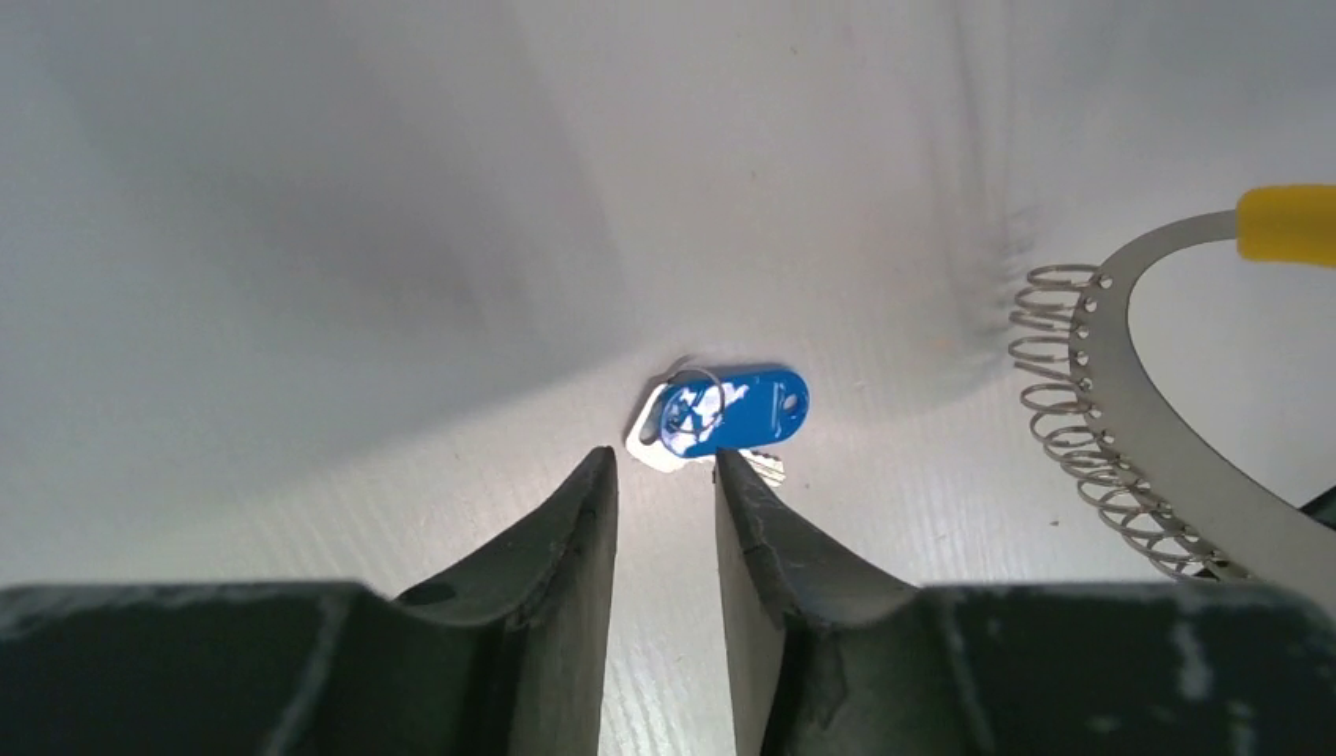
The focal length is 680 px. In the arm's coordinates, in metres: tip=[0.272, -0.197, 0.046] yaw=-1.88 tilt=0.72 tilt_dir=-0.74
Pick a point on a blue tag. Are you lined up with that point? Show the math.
Blue tag: pixel (758, 418)
Going straight down, the gripper lands at: (616, 416)
Error right in the picture: about 0.041 m
Error up in the picture: about -0.005 m
Picture right, in the arm's axes = (cos(yaw), sin(yaw)) = (cos(-1.88), sin(-1.88)) = (-0.304, -0.953)
Picture up, in the arm's axes = (-sin(yaw), cos(yaw)) = (0.953, -0.304)
Move = error right * picture right + error up * picture up = 0.041 * (-0.304, -0.953) + (-0.005) * (0.953, -0.304) = (-0.017, -0.038) m
Goal = tip + move = (0.272, -0.197) + (-0.017, -0.038) = (0.255, -0.235) m
Distance to move = sqrt((-0.017)^2 + (-0.038)^2) = 0.042 m
Lined up (within 0.02 m)? 0.042 >= 0.02, so no
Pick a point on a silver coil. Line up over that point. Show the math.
Silver coil: pixel (1166, 531)
Going straight down, the gripper lands at: (616, 416)
Error right in the picture: about 0.131 m
Error up in the picture: about -0.029 m
Picture right, in the arm's axes = (cos(yaw), sin(yaw)) = (cos(-1.88), sin(-1.88)) = (-0.304, -0.953)
Picture up, in the arm's axes = (-sin(yaw), cos(yaw)) = (0.953, -0.304)
Move = error right * picture right + error up * picture up = 0.131 * (-0.304, -0.953) + (-0.029) * (0.953, -0.304) = (-0.067, -0.116) m
Goal = tip + move = (0.272, -0.197) + (-0.067, -0.116) = (0.205, -0.313) m
Distance to move = sqrt((-0.067)^2 + (-0.116)^2) = 0.134 m
Lined up to begin with (within 0.02 m)? 0.134 >= 0.02, so no
